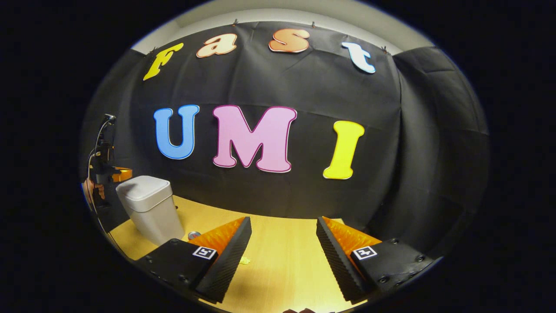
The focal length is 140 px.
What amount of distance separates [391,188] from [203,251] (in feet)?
2.665

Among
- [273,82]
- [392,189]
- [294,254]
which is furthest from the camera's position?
[392,189]

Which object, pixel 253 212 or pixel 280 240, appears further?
pixel 253 212

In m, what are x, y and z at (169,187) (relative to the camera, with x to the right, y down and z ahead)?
(-0.381, 0.104, 0.356)

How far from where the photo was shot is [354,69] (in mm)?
444

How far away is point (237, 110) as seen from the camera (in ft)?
1.597

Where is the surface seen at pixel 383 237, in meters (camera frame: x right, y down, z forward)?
(0.549, 0.464, 0.470)

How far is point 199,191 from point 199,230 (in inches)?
9.19

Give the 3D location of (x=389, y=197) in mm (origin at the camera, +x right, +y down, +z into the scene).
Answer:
(581, 225, 544)

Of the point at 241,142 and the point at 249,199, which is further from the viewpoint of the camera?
the point at 249,199

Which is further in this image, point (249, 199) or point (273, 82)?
point (249, 199)

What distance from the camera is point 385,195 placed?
0.571m

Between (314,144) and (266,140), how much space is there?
0.600 feet

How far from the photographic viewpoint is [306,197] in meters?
0.590

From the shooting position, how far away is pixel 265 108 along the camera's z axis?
48.7cm

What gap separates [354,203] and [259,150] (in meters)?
0.533

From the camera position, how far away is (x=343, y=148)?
520mm

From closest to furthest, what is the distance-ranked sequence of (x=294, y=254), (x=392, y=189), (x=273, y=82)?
(x=294, y=254), (x=273, y=82), (x=392, y=189)

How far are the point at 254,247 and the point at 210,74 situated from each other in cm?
84.1

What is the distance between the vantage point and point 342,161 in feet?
1.753

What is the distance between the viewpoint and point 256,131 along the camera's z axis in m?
0.504

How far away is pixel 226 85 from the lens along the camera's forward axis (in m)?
0.466

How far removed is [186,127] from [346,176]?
75.2 cm
